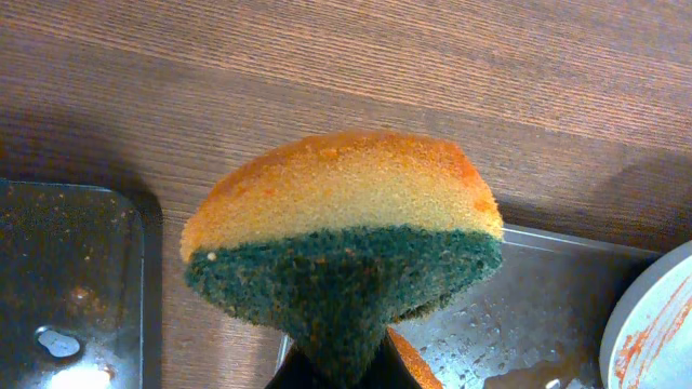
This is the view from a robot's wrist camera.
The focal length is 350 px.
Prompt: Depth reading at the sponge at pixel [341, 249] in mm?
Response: That's 64 mm.

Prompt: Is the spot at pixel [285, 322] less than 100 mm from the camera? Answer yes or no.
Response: Yes

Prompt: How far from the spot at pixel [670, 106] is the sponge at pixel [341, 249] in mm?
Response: Best guess: 308 mm.

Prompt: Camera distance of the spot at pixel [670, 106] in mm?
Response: Depth: 250 mm.

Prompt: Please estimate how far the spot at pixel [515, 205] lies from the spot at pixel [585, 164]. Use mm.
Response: Looks like 59 mm.

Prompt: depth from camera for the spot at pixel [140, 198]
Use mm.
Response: 229 mm, roughly.

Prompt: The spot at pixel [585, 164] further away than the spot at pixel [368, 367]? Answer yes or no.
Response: Yes

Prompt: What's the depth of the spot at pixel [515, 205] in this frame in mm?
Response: Roughly 249 mm from the viewpoint.

